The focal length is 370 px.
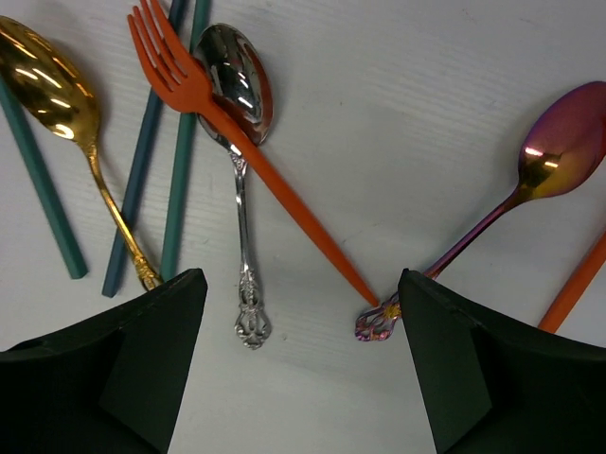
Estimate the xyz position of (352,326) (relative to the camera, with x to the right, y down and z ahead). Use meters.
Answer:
(0.029, 0.056, 0.205)

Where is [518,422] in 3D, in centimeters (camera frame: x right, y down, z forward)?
(3.9, 3.5, 6.5)

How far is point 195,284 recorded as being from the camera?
5.33 inches

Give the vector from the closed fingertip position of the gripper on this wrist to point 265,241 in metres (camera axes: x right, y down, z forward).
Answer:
(-0.017, -0.013, 0.039)

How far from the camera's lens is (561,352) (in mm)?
64

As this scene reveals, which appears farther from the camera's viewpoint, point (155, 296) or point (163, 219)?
point (163, 219)

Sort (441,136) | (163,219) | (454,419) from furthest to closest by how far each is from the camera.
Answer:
1. (163,219)
2. (441,136)
3. (454,419)

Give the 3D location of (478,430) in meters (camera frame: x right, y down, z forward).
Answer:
(0.039, 0.044, 0.080)

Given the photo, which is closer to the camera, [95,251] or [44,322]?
[95,251]

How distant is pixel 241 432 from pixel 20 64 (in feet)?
0.765

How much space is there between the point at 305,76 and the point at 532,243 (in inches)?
5.30

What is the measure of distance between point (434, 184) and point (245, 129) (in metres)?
0.089

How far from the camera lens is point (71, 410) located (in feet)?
0.214

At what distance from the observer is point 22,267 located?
20.3 centimetres

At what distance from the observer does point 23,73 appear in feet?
0.474

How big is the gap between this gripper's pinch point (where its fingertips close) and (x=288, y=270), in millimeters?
46

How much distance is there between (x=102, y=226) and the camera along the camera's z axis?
0.190m

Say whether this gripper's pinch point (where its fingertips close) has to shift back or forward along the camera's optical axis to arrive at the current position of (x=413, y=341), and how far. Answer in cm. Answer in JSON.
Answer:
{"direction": "back", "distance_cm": 2.2}

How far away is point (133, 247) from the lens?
18.6 cm

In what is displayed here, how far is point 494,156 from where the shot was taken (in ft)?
0.544

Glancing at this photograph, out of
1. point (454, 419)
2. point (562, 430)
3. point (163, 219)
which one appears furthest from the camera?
point (163, 219)

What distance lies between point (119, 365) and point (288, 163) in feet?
0.375

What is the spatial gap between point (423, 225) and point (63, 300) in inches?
7.92

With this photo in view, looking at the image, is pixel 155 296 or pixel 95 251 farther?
pixel 95 251

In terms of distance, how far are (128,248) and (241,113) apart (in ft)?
0.300

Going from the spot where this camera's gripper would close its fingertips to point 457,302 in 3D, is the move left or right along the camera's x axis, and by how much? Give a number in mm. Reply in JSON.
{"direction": "right", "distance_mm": 44}

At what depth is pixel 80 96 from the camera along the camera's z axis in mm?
155
